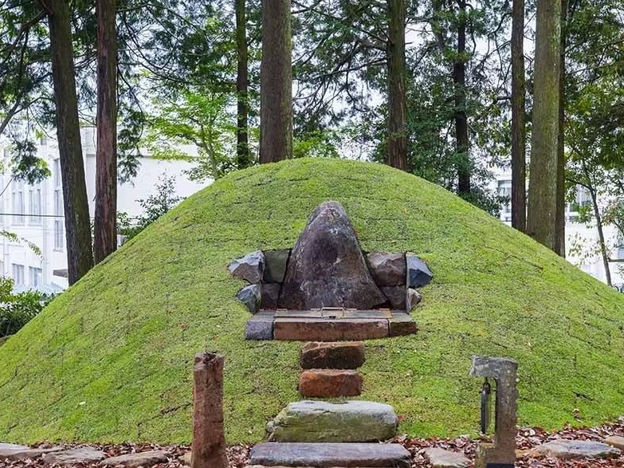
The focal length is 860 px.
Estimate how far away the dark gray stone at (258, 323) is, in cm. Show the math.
Edges: (260, 310), (260, 340)
Actual size ≈ 25.8 cm
Apparent size = 340 - 310 = 30 px
Distance = focal length * actual size / apparent size = 860 * 25.8 / 30 = 739.6 cm
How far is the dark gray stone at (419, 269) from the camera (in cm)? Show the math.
Edges: (414, 254), (414, 288)
Actual size ≈ 33.2 cm
Apparent size = 288 - 254 = 34 px
Distance = focal length * actual size / apparent size = 860 * 33.2 / 34 = 839.8 cm
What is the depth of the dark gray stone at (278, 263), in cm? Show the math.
Edges: (278, 249), (278, 283)
Actual size ≈ 35.3 cm
Apparent size = 283 - 249 = 34 px
Distance = focal length * actual size / apparent size = 860 * 35.3 / 34 = 892.9 cm
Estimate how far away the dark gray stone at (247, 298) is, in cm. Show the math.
Edges: (252, 283), (252, 314)
Actual size ≈ 28.7 cm
Apparent size = 314 - 283 = 31 px
Distance = focal length * actual size / apparent size = 860 * 28.7 / 31 = 796.2 cm
